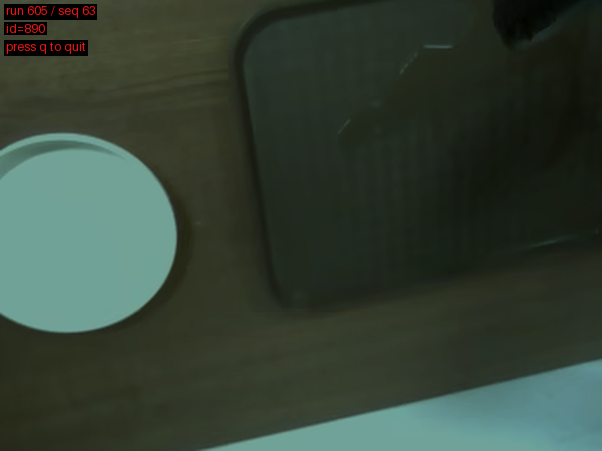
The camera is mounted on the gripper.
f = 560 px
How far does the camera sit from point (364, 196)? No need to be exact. 55 centimeters
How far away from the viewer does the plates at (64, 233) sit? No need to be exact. 48 centimeters
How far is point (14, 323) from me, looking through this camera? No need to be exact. 51 centimeters
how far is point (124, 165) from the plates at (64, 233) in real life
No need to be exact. 9 centimeters
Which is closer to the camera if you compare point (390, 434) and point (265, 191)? point (265, 191)
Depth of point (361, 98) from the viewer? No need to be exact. 51 centimeters
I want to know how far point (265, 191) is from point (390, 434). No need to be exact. 32 centimeters
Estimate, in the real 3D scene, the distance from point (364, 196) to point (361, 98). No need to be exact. 10 centimeters
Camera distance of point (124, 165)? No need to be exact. 47 centimeters
